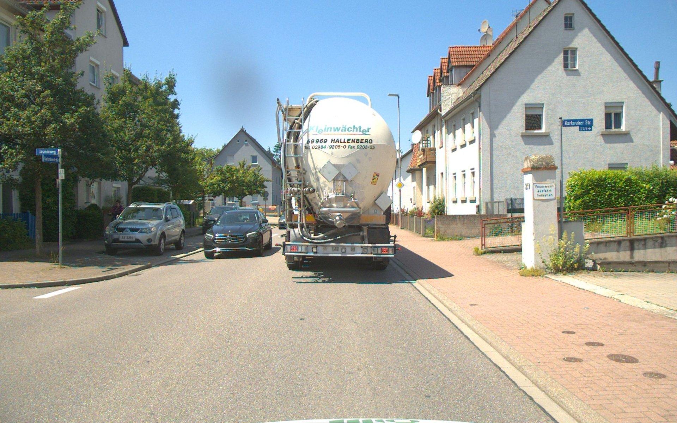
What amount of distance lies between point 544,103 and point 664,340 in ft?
76.6

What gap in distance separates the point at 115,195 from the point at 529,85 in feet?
68.4

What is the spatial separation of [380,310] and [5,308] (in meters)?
5.83

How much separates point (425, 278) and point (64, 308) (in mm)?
7012

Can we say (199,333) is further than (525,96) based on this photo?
No

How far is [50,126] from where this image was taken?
567 inches

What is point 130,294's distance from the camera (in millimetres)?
10342

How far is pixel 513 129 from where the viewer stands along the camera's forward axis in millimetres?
27801

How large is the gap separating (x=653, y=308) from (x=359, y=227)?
24.5ft

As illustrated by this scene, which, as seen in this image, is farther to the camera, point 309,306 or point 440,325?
point 309,306

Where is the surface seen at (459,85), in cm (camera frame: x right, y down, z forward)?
(731, -744, 3618)

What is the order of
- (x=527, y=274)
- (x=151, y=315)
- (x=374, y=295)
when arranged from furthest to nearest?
(x=527, y=274)
(x=374, y=295)
(x=151, y=315)

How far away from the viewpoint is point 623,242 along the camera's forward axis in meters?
16.8

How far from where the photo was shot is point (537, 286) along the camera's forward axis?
35.0ft

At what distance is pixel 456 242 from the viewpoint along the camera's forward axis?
858 inches

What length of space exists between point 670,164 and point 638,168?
574cm

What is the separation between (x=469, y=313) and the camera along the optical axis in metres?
8.14

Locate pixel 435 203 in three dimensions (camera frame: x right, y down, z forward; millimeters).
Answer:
(5904, -249, 36822)

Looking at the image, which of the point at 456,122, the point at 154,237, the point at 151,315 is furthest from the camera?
the point at 456,122

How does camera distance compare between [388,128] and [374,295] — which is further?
[388,128]

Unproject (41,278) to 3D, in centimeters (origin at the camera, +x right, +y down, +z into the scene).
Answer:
(-646, 143, 1216)

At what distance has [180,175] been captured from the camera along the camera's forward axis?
25241mm

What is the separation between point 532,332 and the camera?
268 inches
